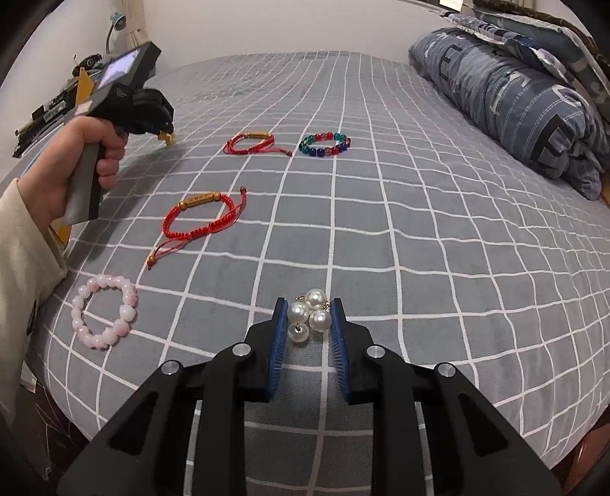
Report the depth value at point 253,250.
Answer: It's 172 millimetres away.
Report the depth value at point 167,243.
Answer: It's 172 millimetres away.
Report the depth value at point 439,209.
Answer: It's 209 millimetres away.
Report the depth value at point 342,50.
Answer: It's 818 millimetres away.
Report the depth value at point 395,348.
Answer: It's 126 millimetres away.
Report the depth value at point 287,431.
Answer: It's 94 millimetres away.
